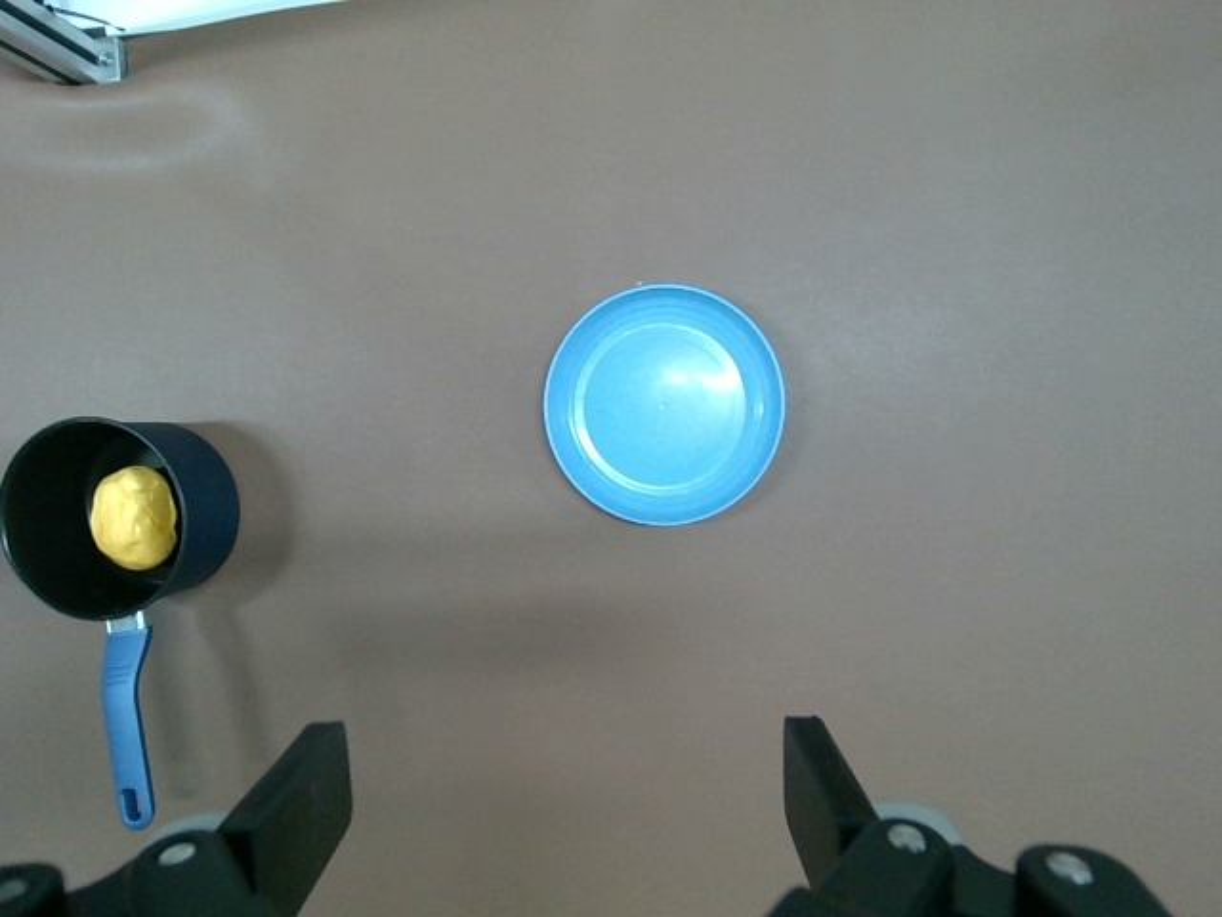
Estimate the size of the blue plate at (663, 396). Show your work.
Physical size ≈ 19.8 cm
Opposite edges: (664, 285), (664, 524)
Size in pixels = 524 - 285 = 239 px
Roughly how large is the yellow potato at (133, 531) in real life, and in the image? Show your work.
Physical size ≈ 8.8 cm
Opposite edges: (133, 467), (133, 570)
Size in pixels = 570 - 467 = 103 px
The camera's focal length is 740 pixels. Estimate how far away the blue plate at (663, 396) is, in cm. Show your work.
Distance from the camera = focal length * physical size / size in pixels = 740 * 19.8 / 239 = 61.3 cm
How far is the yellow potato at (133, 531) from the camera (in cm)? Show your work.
Distance from the camera = focal length * physical size / size in pixels = 740 * 8.8 / 103 = 63.2 cm
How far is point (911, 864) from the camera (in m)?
0.098
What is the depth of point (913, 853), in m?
0.100
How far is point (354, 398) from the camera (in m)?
0.664
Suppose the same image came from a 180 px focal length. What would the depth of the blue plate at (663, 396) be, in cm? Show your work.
Distance from the camera = focal length * physical size / size in pixels = 180 * 19.8 / 239 = 14.9 cm
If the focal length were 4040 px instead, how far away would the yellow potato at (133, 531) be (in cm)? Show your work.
Distance from the camera = focal length * physical size / size in pixels = 4040 * 8.8 / 103 = 345.2 cm
